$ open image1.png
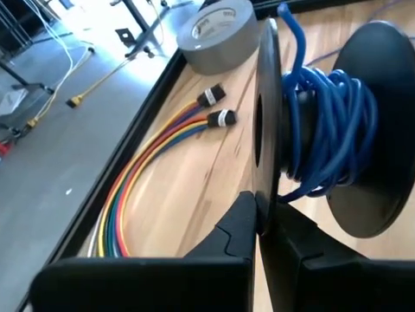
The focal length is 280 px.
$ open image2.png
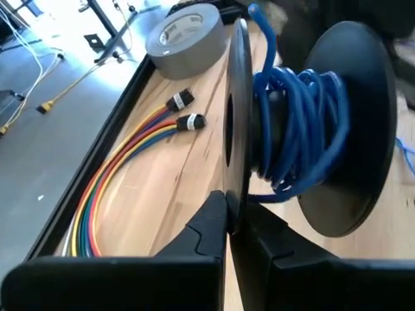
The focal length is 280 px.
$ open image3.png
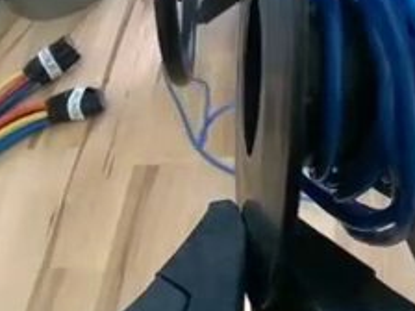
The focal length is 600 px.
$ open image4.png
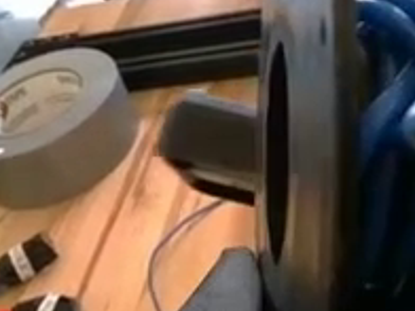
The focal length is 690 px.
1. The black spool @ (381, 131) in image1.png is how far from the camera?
0.09 m
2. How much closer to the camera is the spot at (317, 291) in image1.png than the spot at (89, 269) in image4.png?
0.38 m
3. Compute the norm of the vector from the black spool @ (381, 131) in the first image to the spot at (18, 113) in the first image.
3.32 m
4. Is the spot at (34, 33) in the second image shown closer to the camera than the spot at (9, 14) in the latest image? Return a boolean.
false
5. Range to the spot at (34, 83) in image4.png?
0.55 m
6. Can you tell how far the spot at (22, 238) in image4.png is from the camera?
0.48 m
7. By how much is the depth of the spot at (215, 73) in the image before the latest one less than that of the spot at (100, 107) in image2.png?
1.72 m
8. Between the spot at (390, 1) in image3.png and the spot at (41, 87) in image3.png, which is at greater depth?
the spot at (41, 87) in image3.png
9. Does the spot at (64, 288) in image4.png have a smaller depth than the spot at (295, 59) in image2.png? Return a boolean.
false
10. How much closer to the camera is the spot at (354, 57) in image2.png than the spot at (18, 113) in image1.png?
2.70 m
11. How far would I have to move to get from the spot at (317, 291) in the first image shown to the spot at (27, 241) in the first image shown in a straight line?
2.06 m
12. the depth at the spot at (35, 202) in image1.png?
1.93 m
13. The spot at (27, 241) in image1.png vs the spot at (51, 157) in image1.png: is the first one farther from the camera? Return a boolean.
false
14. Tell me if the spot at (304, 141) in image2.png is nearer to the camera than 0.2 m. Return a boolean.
true
